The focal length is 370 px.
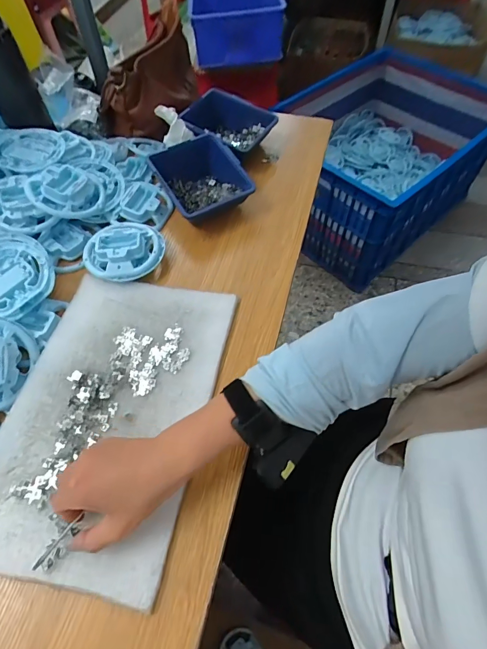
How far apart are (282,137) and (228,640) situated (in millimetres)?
1065

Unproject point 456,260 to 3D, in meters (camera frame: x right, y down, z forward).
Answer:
(0.819, -0.246, 1.419)

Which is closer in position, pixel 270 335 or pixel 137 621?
pixel 137 621

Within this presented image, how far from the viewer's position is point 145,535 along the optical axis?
0.347 m

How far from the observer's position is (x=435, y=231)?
1468 millimetres

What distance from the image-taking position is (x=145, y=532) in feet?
1.144

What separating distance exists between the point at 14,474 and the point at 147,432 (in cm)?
13.8

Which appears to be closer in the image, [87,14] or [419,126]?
[87,14]

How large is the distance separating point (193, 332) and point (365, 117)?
4.921ft

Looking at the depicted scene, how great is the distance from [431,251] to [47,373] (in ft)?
4.698

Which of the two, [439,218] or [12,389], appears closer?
[12,389]

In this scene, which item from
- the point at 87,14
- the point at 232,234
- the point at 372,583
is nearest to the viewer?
the point at 372,583

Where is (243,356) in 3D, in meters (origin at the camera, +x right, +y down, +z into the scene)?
(0.000, 0.039, 0.452)

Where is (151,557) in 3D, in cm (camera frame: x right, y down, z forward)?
(-8.4, 21.2, 33.5)

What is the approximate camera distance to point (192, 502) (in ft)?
1.201

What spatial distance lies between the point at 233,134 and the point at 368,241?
663 millimetres

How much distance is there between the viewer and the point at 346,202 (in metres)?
1.127

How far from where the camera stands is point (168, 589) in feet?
1.074

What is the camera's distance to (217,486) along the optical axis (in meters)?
0.372

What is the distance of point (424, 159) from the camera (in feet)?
4.960

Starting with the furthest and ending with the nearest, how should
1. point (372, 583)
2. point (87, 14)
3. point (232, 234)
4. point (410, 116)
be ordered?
1. point (410, 116)
2. point (87, 14)
3. point (232, 234)
4. point (372, 583)

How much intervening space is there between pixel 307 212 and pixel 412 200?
0.671m

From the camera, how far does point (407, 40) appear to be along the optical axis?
4.750 feet
